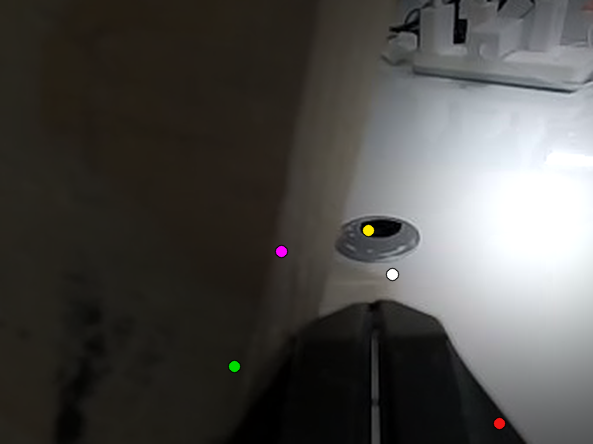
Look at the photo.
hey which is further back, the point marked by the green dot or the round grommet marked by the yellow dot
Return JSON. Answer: {"value": "round grommet marked by the yellow dot"}
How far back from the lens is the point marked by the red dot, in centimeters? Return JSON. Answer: {"value_cm": 6.2}
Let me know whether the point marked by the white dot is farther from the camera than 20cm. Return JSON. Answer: {"value": true}
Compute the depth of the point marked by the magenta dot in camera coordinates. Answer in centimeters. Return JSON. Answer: {"value_cm": 7.7}
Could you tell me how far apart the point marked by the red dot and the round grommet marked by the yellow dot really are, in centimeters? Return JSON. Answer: {"value_cm": 31.4}
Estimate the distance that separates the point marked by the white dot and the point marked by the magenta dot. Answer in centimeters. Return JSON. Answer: {"value_cm": 25.9}
